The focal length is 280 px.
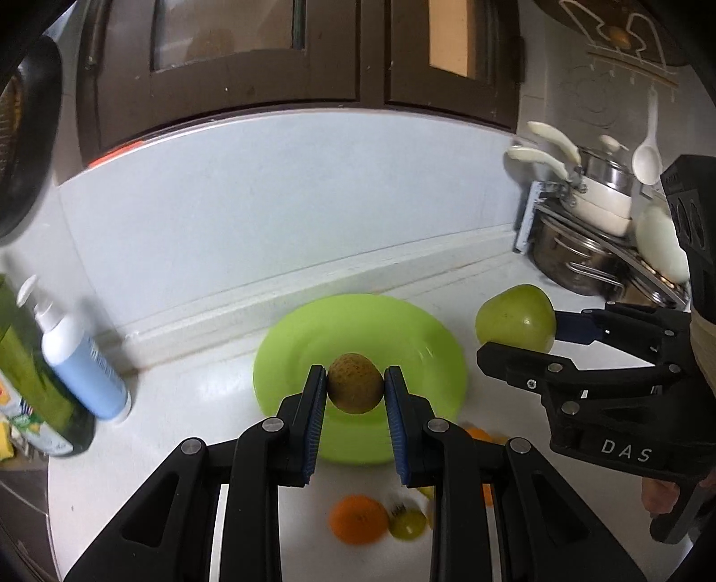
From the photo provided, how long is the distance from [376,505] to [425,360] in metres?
0.166

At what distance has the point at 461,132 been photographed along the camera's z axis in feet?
1.040

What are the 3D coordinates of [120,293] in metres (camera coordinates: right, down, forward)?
(-0.262, -0.012, 0.223)

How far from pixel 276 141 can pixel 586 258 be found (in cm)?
50.9

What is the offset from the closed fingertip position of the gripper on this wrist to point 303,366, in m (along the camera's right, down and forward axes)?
(-0.055, 0.031, 0.152)

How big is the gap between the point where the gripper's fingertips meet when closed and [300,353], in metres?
0.174

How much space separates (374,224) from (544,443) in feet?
1.076

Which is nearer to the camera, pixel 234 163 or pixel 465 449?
pixel 465 449

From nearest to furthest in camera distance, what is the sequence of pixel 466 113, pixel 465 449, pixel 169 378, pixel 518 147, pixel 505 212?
1. pixel 465 449
2. pixel 169 378
3. pixel 518 147
4. pixel 466 113
5. pixel 505 212

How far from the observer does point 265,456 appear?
0.061 m

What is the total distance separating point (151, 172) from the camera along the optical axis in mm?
182

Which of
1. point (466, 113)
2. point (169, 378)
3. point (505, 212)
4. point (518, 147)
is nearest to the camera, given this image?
point (169, 378)

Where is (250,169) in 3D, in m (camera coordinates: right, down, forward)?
(-0.103, -0.133, 0.234)

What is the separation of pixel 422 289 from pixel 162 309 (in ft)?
1.166

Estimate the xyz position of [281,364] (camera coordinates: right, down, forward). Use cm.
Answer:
(-7.6, 6.2, 27.4)

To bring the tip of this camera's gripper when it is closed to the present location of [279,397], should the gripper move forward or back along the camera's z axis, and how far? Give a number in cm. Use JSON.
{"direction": "forward", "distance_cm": 11.0}

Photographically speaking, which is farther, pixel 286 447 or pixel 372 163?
pixel 372 163

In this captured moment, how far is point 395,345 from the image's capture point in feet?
1.011

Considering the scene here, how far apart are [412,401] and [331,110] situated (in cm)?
29.7

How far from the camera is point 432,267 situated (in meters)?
0.422

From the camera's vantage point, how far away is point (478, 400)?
25.4 cm

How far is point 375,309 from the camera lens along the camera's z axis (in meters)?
0.343

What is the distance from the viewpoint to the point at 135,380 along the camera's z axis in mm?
254

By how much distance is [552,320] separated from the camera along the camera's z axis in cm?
12.5

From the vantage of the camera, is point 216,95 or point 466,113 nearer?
point 216,95

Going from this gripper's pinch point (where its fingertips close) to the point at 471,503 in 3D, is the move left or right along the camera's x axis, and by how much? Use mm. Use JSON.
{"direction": "right", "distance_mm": 26}

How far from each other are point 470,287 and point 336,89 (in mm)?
353
